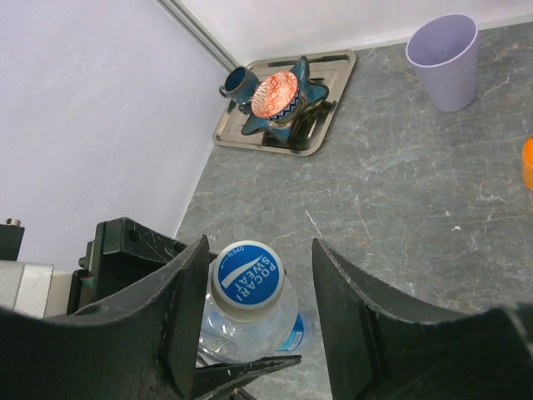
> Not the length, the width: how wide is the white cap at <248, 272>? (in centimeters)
Just about 2.9 centimeters.
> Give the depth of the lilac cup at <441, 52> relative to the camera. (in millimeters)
I'd estimate 485 millimeters.
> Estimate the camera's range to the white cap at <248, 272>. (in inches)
It's roughly 5.2 inches from the lens.
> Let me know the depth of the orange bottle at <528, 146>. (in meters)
Approximately 0.370 meters.
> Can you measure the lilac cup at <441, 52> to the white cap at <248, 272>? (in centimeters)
Just about 51.4 centimeters.
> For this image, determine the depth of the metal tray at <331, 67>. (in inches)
28.3 inches.
